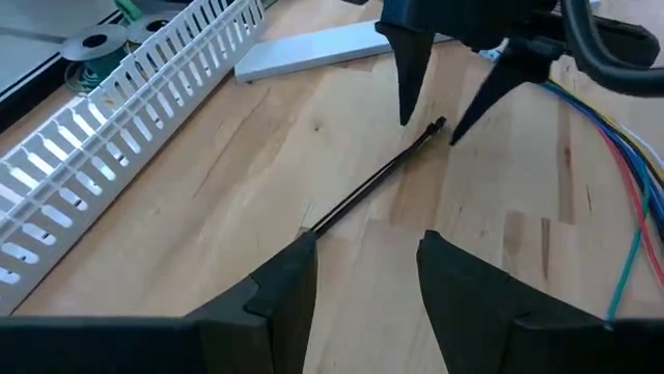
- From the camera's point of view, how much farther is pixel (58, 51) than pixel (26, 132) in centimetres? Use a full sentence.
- Pixel (58, 51) is farther from the camera than pixel (26, 132) by 5.0 centimetres.
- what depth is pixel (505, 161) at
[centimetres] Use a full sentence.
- Measured from the camera, pixel (505, 161) is 25.3 centimetres away.
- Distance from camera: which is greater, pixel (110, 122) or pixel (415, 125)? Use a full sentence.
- In terms of distance to the camera, between pixel (110, 122) and pixel (415, 125) the larger belongs to pixel (415, 125).
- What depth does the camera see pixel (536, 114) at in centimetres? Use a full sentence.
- In camera coordinates, pixel (536, 114) has a depth of 27.9 centimetres.
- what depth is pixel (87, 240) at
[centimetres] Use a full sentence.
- Along the camera's viewing axis, pixel (87, 240) is 23.9 centimetres out.
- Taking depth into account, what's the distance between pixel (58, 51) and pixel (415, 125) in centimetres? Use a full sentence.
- In the real scene, pixel (58, 51) and pixel (415, 125) are separated by 39.6 centimetres, point to point.
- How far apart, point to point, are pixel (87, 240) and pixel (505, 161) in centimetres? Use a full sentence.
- The real-world distance between pixel (87, 240) and pixel (505, 161) is approximately 31.3 centimetres.
